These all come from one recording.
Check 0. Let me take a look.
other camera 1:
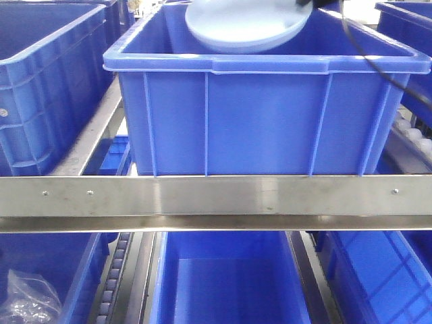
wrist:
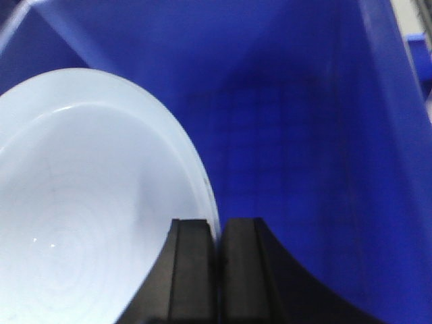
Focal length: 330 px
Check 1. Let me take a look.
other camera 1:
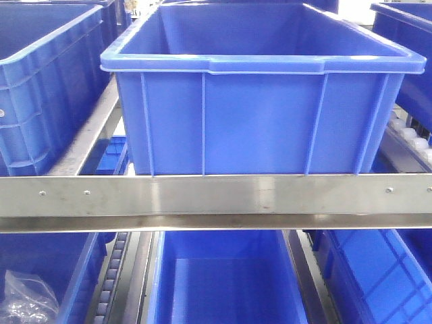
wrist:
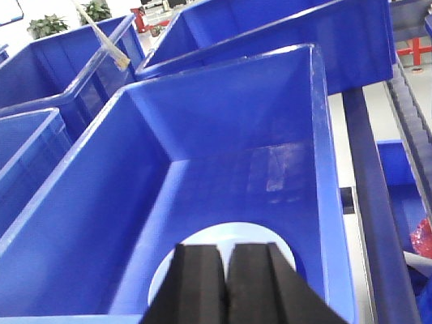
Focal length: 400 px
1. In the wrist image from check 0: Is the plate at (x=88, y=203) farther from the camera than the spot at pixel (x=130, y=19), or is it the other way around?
spot at pixel (x=130, y=19)
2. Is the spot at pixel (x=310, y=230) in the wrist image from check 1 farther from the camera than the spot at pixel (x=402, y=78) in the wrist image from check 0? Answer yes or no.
Yes.
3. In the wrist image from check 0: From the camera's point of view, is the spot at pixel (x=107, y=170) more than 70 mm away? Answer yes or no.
Yes.
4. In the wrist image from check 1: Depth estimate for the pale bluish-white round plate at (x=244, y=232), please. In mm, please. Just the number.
546
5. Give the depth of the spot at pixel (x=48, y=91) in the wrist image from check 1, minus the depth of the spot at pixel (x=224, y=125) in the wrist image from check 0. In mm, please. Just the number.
772
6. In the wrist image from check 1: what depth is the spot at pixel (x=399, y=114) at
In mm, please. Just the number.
715
